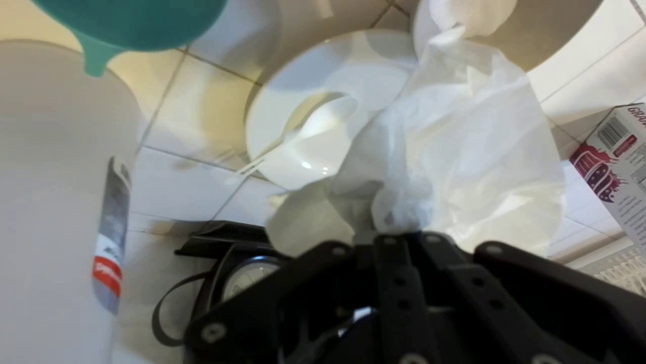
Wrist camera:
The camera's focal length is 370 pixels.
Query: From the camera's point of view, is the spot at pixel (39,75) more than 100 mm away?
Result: Yes.
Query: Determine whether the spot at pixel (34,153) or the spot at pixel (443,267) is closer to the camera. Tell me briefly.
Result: Should be the spot at pixel (443,267).
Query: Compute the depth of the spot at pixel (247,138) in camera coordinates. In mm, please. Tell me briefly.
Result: 329 mm from the camera.
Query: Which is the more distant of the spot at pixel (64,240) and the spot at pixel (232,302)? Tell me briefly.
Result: Looks like the spot at pixel (64,240).
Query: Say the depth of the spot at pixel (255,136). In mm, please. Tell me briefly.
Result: Its depth is about 332 mm.
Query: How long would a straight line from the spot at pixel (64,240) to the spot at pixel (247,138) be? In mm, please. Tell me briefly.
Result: About 169 mm, straight-line.
